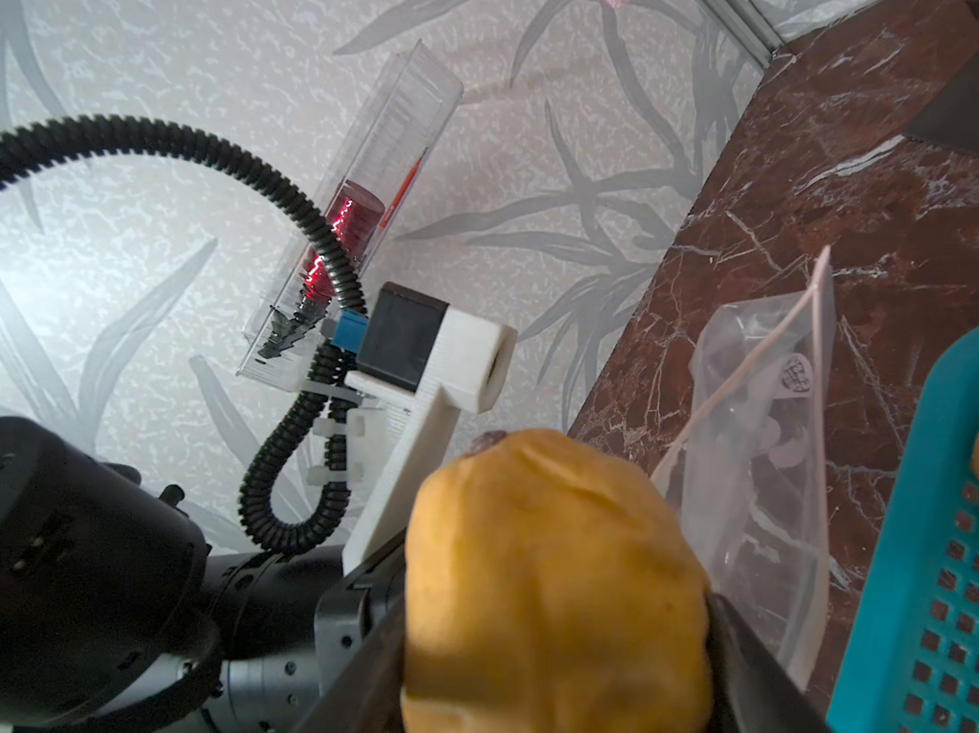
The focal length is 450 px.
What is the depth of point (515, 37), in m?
0.555
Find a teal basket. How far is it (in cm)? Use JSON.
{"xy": [969, 626], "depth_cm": 16.7}
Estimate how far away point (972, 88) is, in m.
0.333
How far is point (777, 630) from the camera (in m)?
0.172
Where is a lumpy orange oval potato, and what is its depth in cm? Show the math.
Pixel: (556, 578)
Opposite edges: (406, 592), (705, 592)
Apparent size = 705 - 406 = 299 px
True size ≈ 5.2 cm
Depth = focal length × true size / apparent size = 450 × 5.2 / 299 = 7.8 cm
